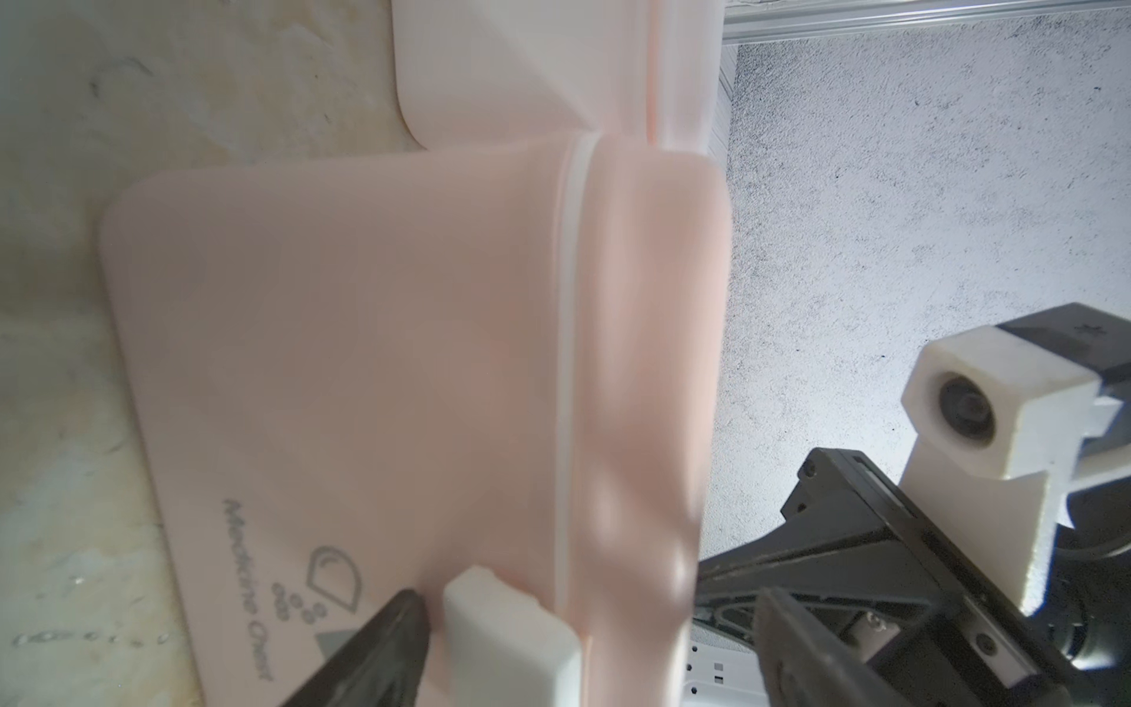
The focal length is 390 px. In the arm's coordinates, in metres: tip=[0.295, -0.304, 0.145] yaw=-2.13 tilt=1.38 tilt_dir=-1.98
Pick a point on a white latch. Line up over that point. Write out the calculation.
White latch: pixel (509, 636)
Going straight down, the gripper lands at: (256, 541)
Error right in the picture ~ -0.021 m (measured parallel to the ground, though from here the point appears right of the landing spot)
Error up in the picture ~ 0.011 m (measured parallel to the ground, though from here the point appears below the landing spot)
Picture right, in the arm's axes = (cos(yaw), sin(yaw)) = (cos(-2.13), sin(-2.13)) = (-0.531, -0.848)
Picture up, in the arm's axes = (-sin(yaw), cos(yaw)) = (0.848, -0.531)
Move = error right * picture right + error up * picture up = -0.021 * (-0.531, -0.848) + 0.011 * (0.848, -0.531) = (0.020, 0.012) m
Goal = tip + move = (0.295, -0.304) + (0.020, 0.012) = (0.315, -0.292) m
Length of the move = sqrt(0.020**2 + 0.012**2) = 0.023 m
Lined up already (within 0.02 m)? 0.023 >= 0.02, so no
